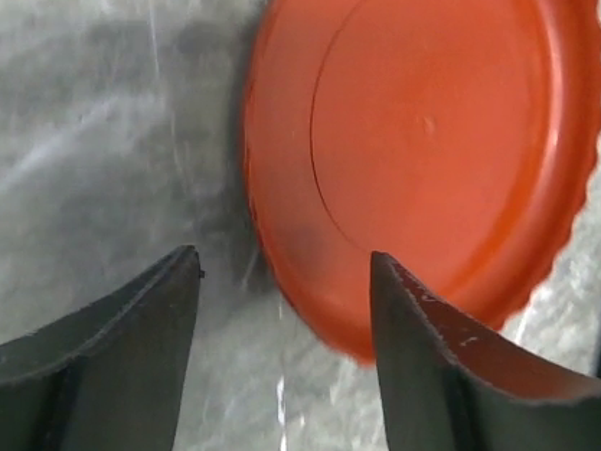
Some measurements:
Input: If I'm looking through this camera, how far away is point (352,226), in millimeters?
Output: 196 mm.
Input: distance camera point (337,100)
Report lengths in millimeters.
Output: 181 mm.
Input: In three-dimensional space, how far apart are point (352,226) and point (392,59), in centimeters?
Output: 5.9 cm.
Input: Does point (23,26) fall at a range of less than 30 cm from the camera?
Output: Yes.
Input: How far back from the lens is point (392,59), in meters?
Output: 0.190 m.
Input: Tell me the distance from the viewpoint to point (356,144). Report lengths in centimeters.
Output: 19.0 cm.
